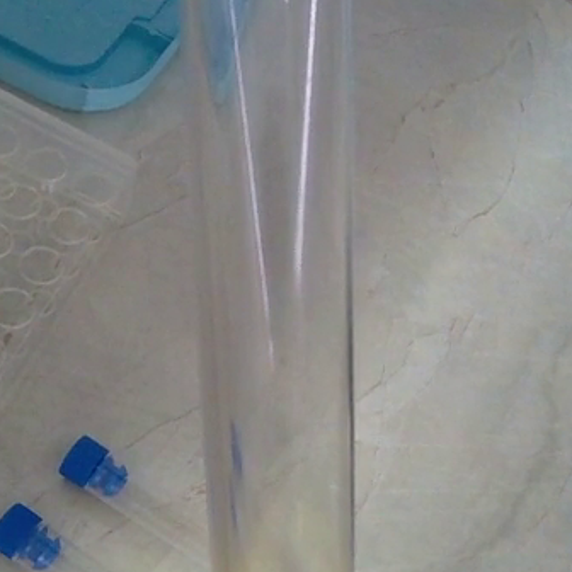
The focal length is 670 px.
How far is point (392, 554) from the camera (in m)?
0.26
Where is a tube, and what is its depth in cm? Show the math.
Pixel: (286, 196)
Edge pixels: (200, 363), (349, 361)
Size in the image = √((349 - 200)² + (363 - 361)²) = 149 px
Actual size ≈ 6.5 cm
Distance from the camera = focal length × actual size / size in the image = 670 × 6.5 / 149 = 29.2 cm
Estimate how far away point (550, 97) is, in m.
0.41
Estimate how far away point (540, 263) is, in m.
0.35
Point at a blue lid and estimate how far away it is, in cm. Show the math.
Pixel: (87, 455)
Edge pixels: (69, 481), (96, 441)
Size in the image = √((96 - 69)² + (481 - 441)²) = 48 px
Actual size ≈ 1.6 cm
Distance from the camera = focal length × actual size / size in the image = 670 × 1.6 / 48 = 22.3 cm
